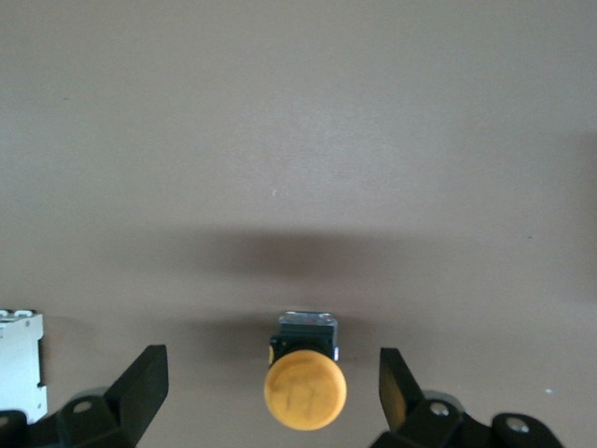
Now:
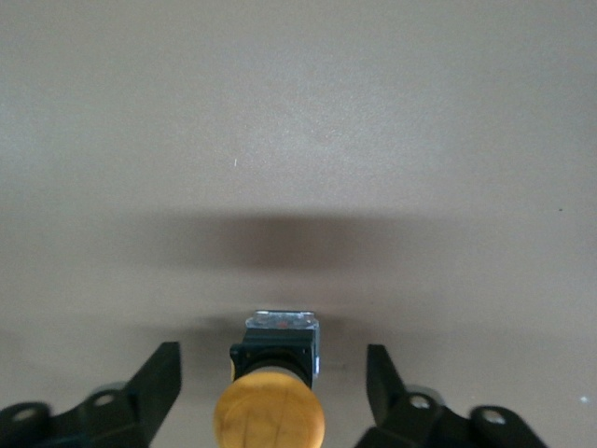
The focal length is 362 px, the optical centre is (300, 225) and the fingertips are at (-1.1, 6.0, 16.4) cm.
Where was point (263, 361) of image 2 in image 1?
[298, 346]
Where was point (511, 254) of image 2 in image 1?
[492, 271]
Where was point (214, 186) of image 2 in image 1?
[256, 210]
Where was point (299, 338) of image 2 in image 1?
[323, 332]
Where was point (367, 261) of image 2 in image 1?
[376, 274]
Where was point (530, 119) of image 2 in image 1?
[507, 165]
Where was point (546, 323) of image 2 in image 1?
[519, 328]
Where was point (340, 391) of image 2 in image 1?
[352, 378]
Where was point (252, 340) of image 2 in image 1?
[286, 332]
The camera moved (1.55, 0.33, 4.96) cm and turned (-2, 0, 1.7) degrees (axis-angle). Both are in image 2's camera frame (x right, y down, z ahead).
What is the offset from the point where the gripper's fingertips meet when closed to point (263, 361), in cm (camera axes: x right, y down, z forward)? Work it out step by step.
In image 1: (298, 346)
Lens distortion: small
With the camera's turn undone = (298, 346) rotated by (2, 0, -1.7) degrees = (301, 332)
Shift in x = 301 − 263 = 38 px
Pixels from centre = 301 − 300 = 1 px
Depth = (focal length × move right − pixels from centre × move ahead) / shift = (362 × 1.55 − 1 × 4.96) / 38 = (561.1 − 4.96) / 38 = 556.14 / 38 = 14.6 cm
Right of the camera = (x − centre x) × depth / focal length = (263 − 300) × 14.6 / 362 = -1.5 cm
Down from the camera = (y − centre y) × depth / focal length = (361 − 225) × 14.6 / 362 = 5.5 cm
From the fingertips = (right, down, depth) − fingertips = (-1.5, 5.5, 14.6) − (-1.1, 6.0, 16.4) = (-0.4, -0.5, -1.8) cm
Between the fingers? yes
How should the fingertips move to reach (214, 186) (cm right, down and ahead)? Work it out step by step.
In image 1: (256, 210)
Lens distortion: small
With the camera's turn undone = (256, 210) rotated by (2, 0, -1.7) degrees = (255, 199)
Shift in x = 255 − 214 = 41 px
Pixels from centre = 255 − 300 = -45 px
Depth = (focal length × move right − pixels from centre × move ahead) / shift = (362 × 1.55 − (-45) × 4.96) / 41 = (561.1 − (-223.2)) / 41 = 784.3 / 41 = 19.1 cm
Right of the camera = (x − centre x) × depth / focal length = (214 − 300) × 19.1 / 362 = -4.5 cm
Down from the camera = (y − centre y) × depth / focal length = (186 − 225) × 19.1 / 362 = -2.1 cm
From the fingertips = (right, down, depth) − fingertips = (-4.5, -2.1, 19.1) − (-1.1, 6.0, 16.4) = (-3.4, -8.1, 2.7) cm
Between the fingers? no
